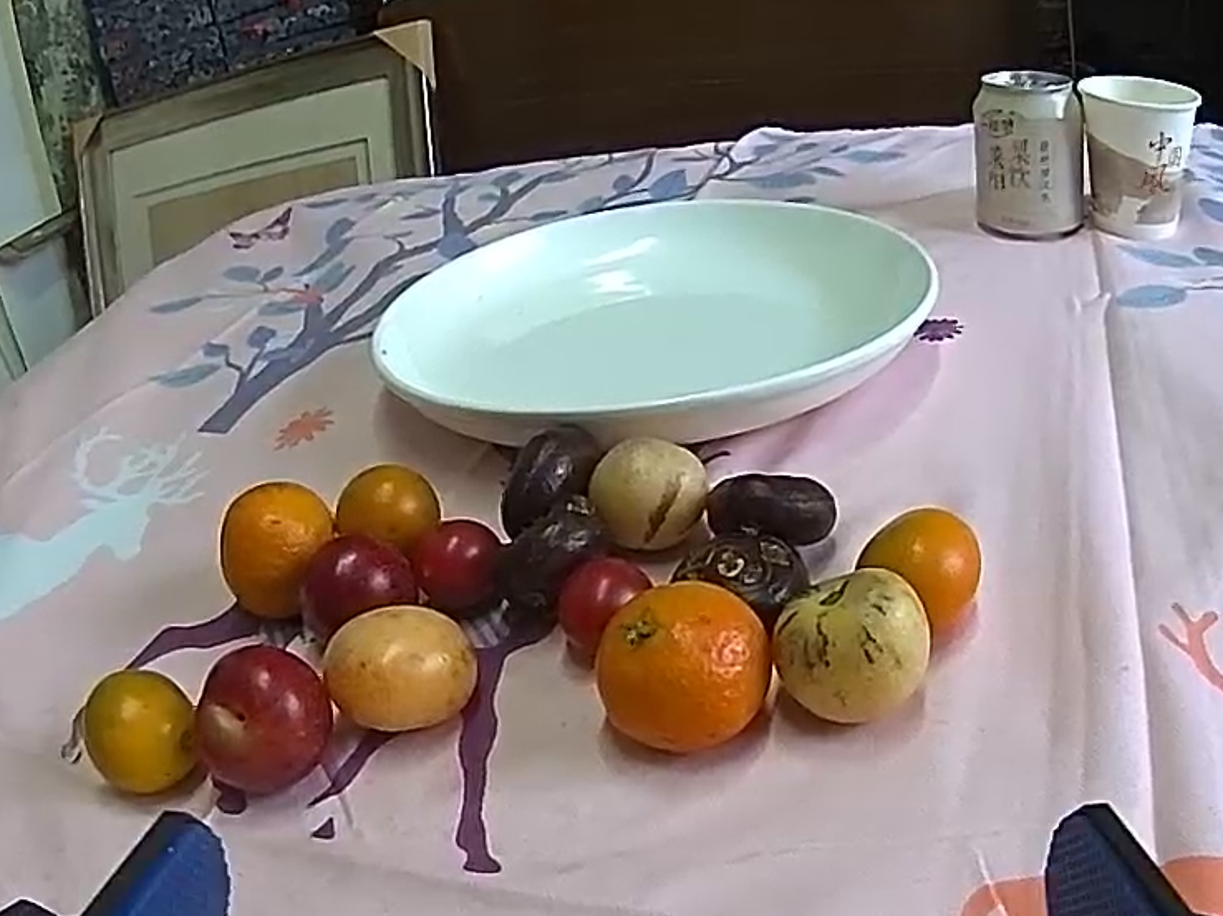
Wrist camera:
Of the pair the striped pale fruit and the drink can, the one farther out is the drink can.
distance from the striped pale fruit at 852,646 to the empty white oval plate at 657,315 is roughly 29 centimeters
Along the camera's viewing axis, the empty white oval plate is 50 centimeters out.
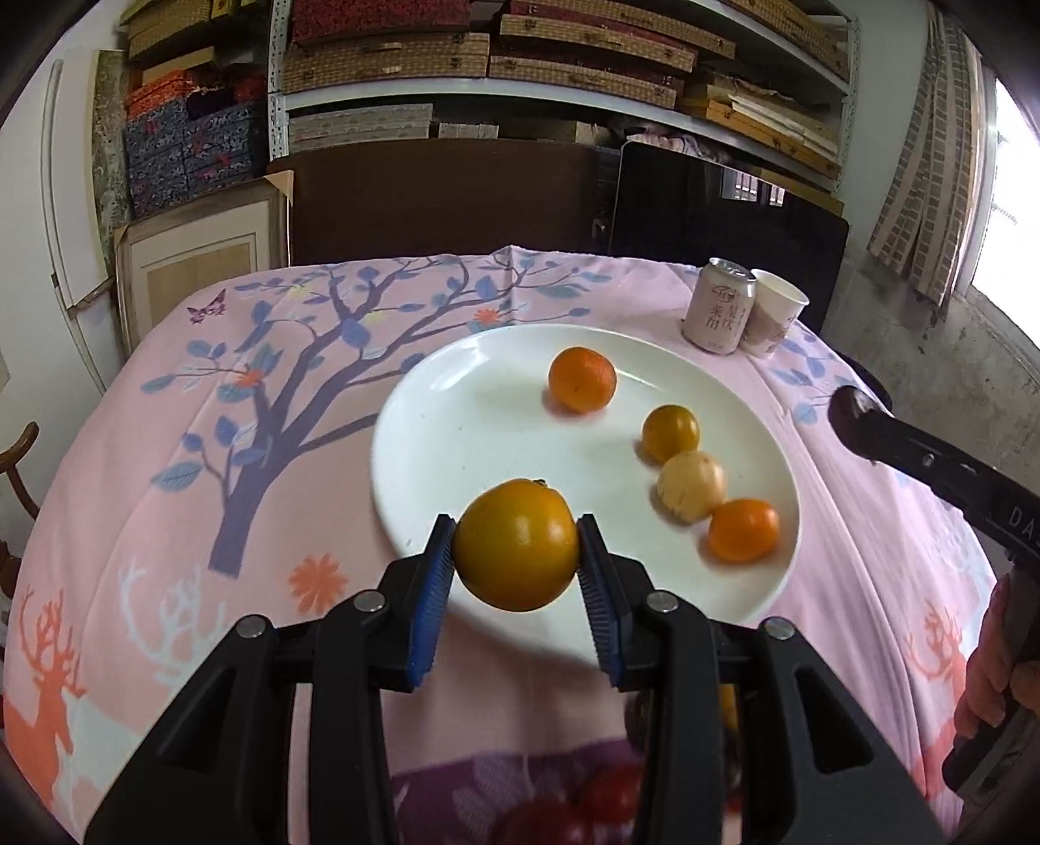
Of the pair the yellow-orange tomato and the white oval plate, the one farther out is the white oval plate.
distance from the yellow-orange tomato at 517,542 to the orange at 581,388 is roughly 17 centimeters
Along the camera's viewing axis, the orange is 25 centimeters out.
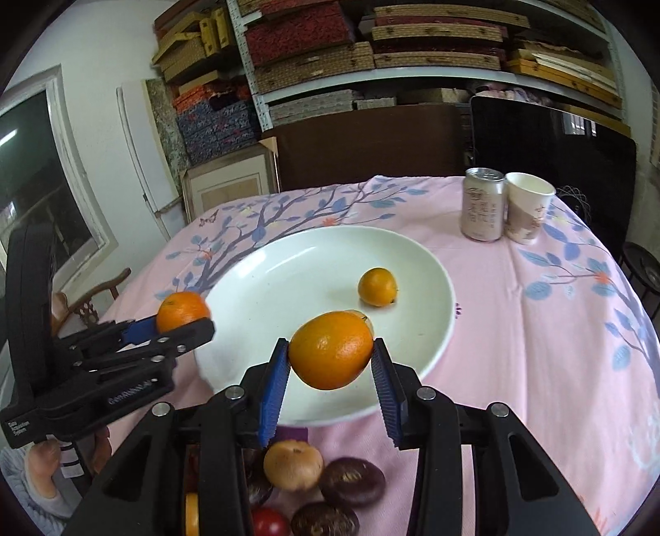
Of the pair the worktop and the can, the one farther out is the can.
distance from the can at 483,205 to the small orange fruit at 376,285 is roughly 18 centimeters
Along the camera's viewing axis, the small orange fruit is 23 centimeters out.
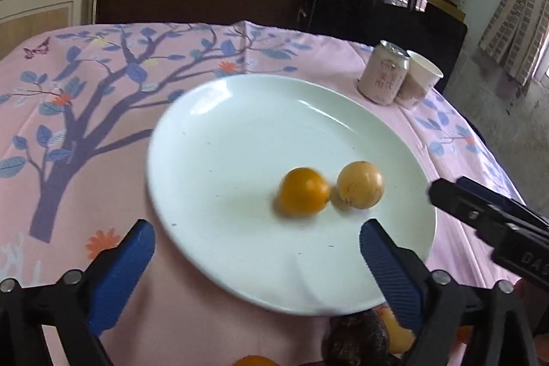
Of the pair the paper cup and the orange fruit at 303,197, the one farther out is the paper cup.
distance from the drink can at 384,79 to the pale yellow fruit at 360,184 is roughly 23 centimeters
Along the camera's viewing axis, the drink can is 35 centimeters out.
